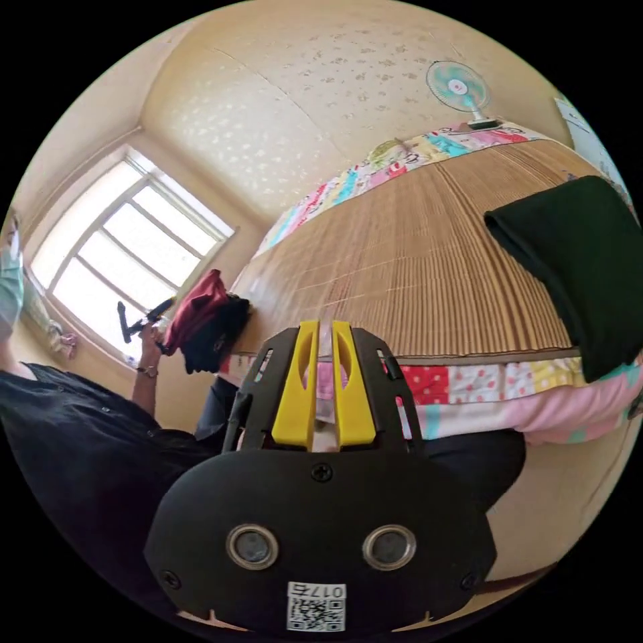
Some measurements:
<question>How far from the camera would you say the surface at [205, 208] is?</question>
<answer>The depth is 153.3 cm.</answer>
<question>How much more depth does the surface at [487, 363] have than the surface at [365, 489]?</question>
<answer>The surface at [487, 363] is 14.2 cm farther back.</answer>
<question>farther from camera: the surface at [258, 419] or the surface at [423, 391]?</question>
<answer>The surface at [423, 391] is further.</answer>
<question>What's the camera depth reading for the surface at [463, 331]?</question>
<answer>The camera is 21.9 cm from the surface at [463, 331].</answer>
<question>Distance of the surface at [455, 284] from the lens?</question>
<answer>It's 25.6 cm away.</answer>
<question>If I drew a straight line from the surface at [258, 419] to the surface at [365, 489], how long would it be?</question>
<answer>Roughly 4.4 cm in a straight line.</answer>
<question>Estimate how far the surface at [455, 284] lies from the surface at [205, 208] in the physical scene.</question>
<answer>It comes to 228.0 cm.</answer>
